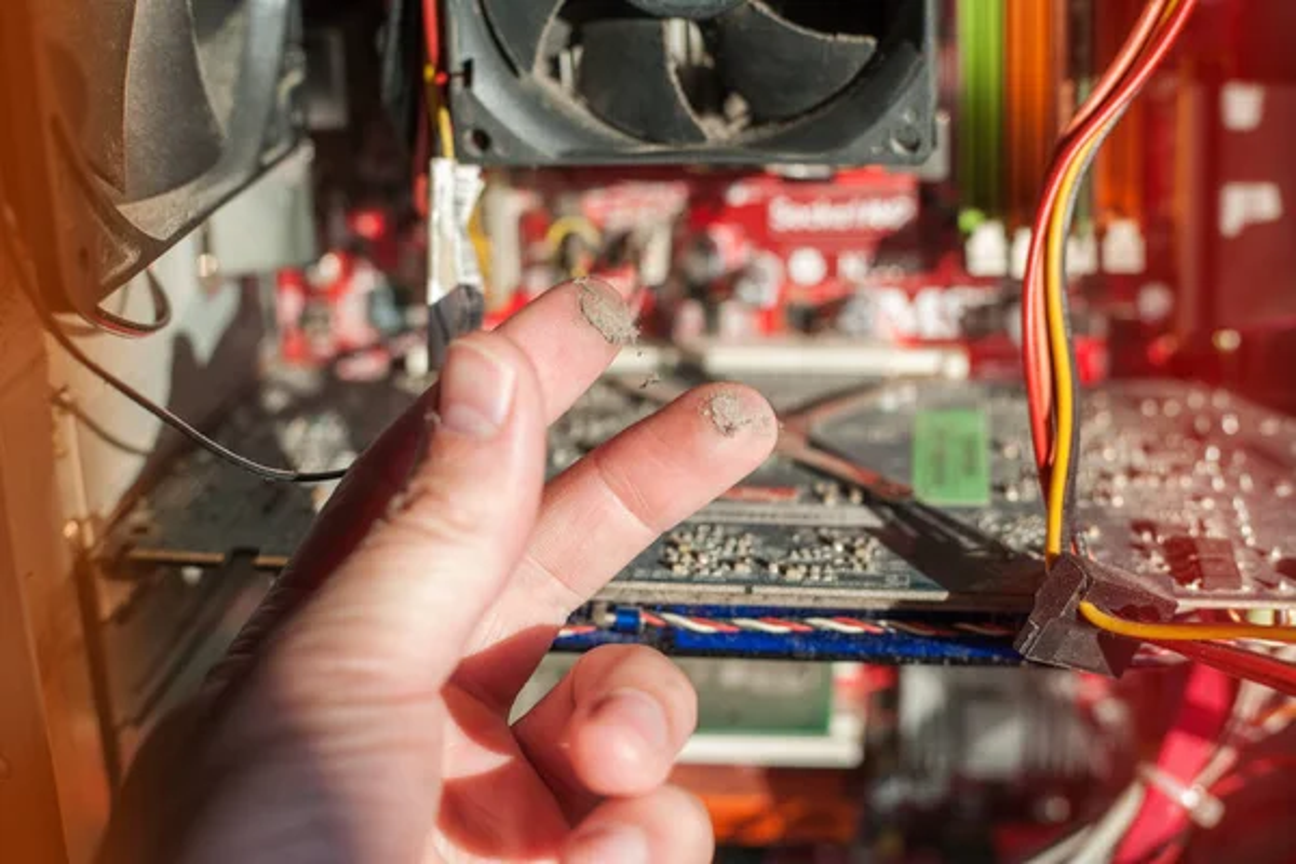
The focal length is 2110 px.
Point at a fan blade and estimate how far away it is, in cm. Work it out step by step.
Position in the image: (636, 81)
Edge pixels: (592, 22), (681, 143)
Apparent span = √((681 - 592)² + (143 - 22)²) = 150 px
Real span ≈ 2.8 cm
Depth = focal length × real span / apparent span = 2110 × 2.8 / 150 = 39.4 cm
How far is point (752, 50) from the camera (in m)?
0.394
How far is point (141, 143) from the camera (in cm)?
35.5
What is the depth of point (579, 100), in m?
0.402
